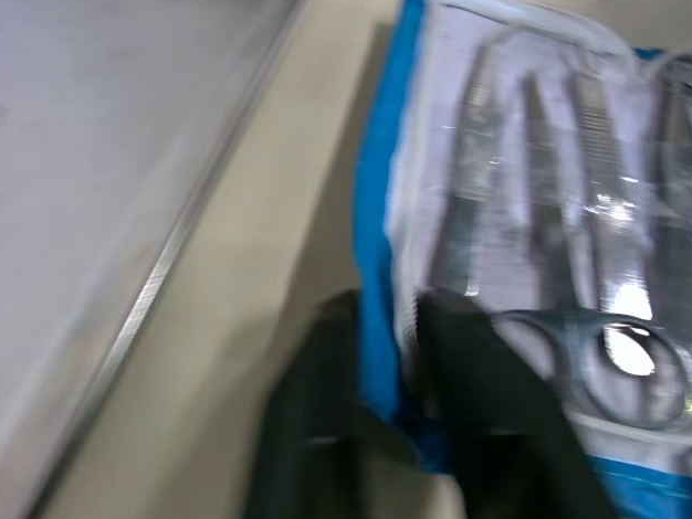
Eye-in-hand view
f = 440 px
**depth check: the surface at (683, 181) vs the surface at (597, 85), which is farther**
the surface at (597, 85)

**depth check: the surface at (130, 146) vs the surface at (572, 236), which is farther**
the surface at (130, 146)

**What's the camera depth reading for the surface at (413, 77) in inches?**
5.2 inches

**So how far away from us is the surface at (627, 234) in this picture in inches?**
4.5 inches

**How far back from the lens is the surface at (551, 204) in inches?**
4.7 inches

**Not the pixel distance, the real one: how far is the surface at (572, 236) from the surface at (683, 181) in inches?**
1.6 inches

**Estimate, in the real 3D scene, the distance from the surface at (413, 77) to the surface at (627, 234). In inches, please.**
3.0 inches

**Please determine how far apart the surface at (597, 85) and the surface at (130, 146) are. In inches, please.**
6.2 inches

